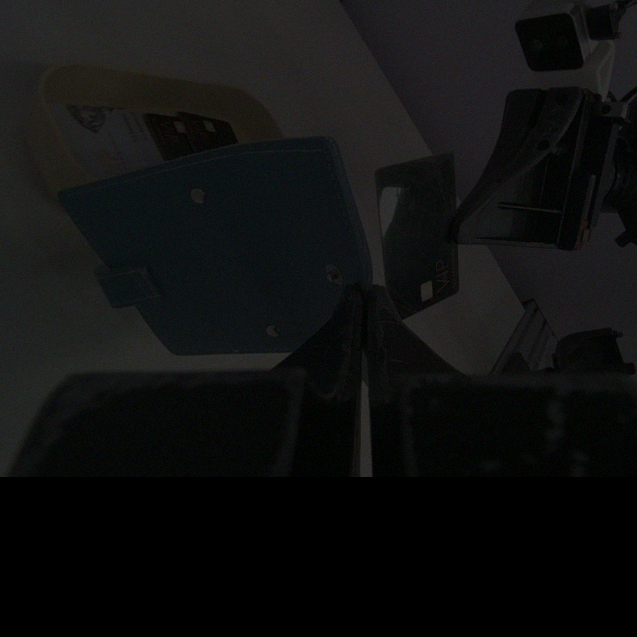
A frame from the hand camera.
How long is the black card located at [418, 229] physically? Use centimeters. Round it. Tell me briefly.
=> I'd put the black card located at [418, 229] at 8 cm.
